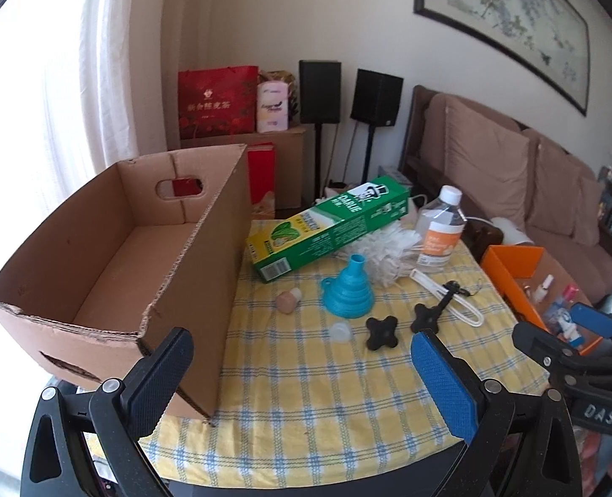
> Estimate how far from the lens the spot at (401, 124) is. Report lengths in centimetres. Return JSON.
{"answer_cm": 107.0}
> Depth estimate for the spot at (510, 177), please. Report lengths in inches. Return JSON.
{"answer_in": 34.1}
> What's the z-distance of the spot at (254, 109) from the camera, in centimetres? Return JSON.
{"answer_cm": 67.5}
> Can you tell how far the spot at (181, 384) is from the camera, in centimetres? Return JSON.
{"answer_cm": 14.1}
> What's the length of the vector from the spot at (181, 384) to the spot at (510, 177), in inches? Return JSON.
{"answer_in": 51.1}
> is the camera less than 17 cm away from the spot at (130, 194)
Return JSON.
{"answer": false}
